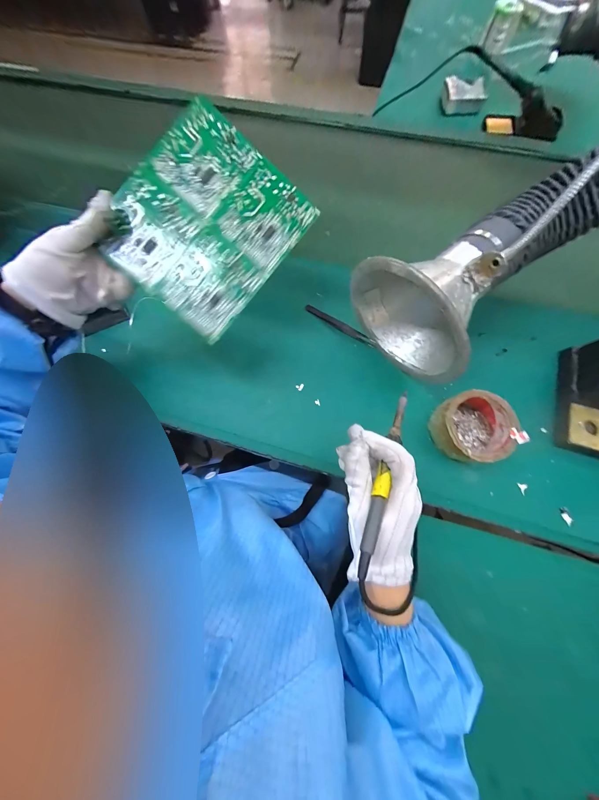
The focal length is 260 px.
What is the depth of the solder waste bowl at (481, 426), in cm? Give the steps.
Edges: (427, 427), (520, 427)
Real size ~ 12.3 cm
Apparent size = 520 - 427 = 93 px
Distance = focal length * real size / apparent size = 260 * 12.3 / 93 = 34.4 cm
